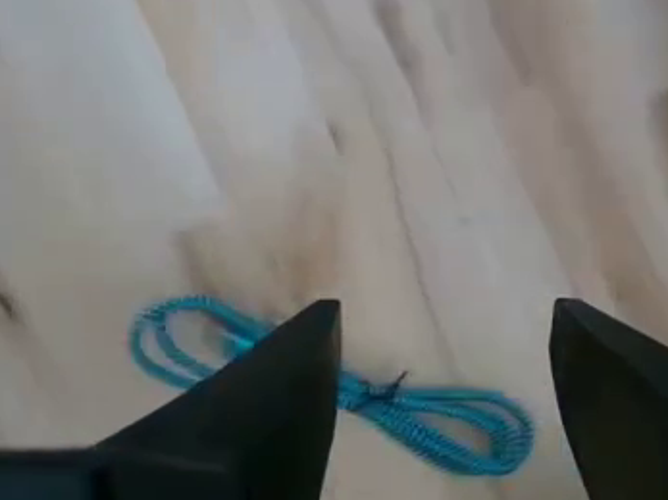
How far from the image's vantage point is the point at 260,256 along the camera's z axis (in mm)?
223

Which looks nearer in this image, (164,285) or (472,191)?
(164,285)

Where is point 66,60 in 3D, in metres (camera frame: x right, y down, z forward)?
(-0.086, -0.061, 0.204)

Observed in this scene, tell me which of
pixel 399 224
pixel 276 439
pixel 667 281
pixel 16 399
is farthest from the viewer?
pixel 667 281

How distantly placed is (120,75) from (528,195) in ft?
0.522

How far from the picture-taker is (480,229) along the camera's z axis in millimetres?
244

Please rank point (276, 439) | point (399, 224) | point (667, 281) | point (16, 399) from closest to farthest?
point (276, 439)
point (16, 399)
point (399, 224)
point (667, 281)

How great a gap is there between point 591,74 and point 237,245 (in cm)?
16.4

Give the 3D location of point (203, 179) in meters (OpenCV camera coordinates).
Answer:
(-0.044, -0.024, 0.217)

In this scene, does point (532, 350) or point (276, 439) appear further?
point (532, 350)

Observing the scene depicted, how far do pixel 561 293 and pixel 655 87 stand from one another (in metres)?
0.102

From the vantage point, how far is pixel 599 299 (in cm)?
25.9

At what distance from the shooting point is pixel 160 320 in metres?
0.216

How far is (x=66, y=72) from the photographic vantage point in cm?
20.5

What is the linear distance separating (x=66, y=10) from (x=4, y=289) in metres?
0.091

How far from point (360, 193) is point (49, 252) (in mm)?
106

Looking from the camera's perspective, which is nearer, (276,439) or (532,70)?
(276,439)

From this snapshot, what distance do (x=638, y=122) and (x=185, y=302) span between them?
202 millimetres

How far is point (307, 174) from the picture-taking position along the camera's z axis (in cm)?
22.6

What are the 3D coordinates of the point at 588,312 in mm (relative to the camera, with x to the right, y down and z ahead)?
(41, 10, 96)

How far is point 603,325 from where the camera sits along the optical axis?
0.090 m

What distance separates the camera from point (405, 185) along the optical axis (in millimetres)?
235

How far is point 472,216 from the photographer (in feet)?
0.796
